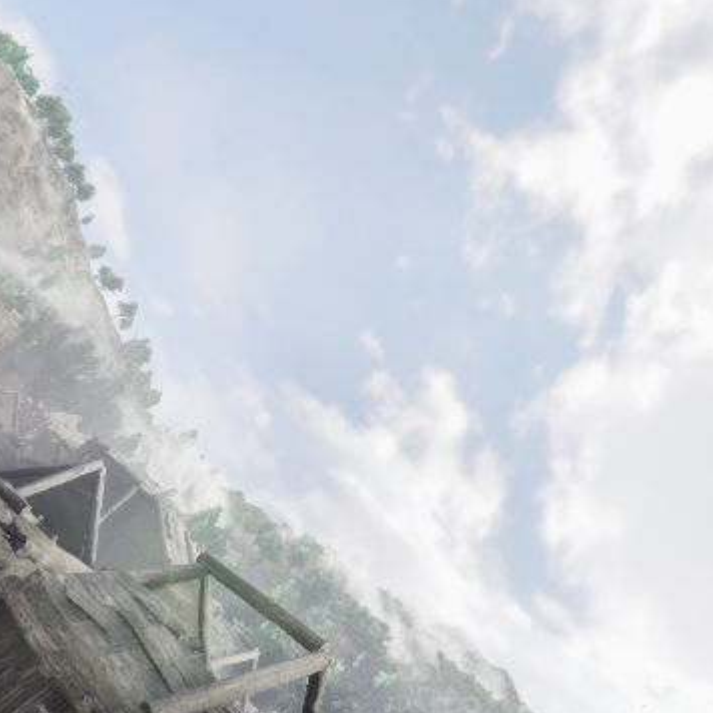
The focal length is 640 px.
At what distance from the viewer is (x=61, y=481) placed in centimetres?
2634

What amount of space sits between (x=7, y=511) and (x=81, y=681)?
36.4ft

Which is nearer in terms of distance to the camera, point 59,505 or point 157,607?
point 157,607

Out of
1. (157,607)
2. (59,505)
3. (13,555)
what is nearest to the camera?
(157,607)

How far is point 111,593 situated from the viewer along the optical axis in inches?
582

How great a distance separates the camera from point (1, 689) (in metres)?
12.2

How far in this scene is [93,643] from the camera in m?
12.8

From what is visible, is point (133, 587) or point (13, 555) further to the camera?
point (13, 555)

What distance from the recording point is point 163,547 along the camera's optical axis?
4284 centimetres

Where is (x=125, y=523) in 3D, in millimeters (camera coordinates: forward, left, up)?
(44986, 15876, -11907)

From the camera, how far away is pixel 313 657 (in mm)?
14947

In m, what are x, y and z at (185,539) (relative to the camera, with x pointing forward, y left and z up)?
(48.42, 12.73, -14.12)

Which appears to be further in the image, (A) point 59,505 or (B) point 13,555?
(A) point 59,505

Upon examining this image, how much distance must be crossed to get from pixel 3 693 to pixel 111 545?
111ft

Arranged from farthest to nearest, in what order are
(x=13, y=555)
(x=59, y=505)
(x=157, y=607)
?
1. (x=59, y=505)
2. (x=13, y=555)
3. (x=157, y=607)

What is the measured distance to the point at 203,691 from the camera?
12278 mm

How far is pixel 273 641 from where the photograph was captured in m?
45.6

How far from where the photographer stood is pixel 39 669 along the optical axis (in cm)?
1224

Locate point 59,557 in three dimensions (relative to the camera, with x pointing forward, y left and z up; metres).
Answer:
(23.61, 10.69, -7.46)

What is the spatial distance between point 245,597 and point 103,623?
4.53 metres

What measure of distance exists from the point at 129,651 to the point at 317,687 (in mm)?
4967

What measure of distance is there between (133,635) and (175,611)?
456 centimetres

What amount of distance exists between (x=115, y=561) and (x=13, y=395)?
2573 cm
